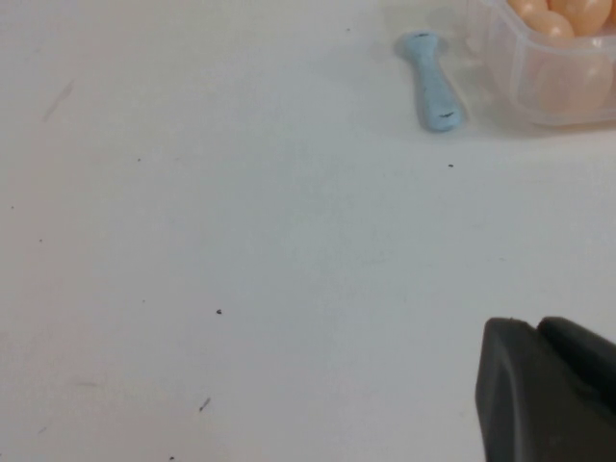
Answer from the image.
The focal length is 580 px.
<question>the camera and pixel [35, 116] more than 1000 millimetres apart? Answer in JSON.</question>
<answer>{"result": false}</answer>
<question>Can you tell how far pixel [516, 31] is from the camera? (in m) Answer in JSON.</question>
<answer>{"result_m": 0.387}</answer>
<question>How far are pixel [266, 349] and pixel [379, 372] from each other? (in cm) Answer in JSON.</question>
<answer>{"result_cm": 5.4}</answer>
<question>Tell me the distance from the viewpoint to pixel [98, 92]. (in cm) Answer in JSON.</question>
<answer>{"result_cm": 48.6}</answer>
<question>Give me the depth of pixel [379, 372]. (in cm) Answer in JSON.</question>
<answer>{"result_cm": 26.7}</answer>
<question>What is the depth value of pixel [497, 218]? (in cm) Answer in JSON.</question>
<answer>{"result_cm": 34.6}</answer>
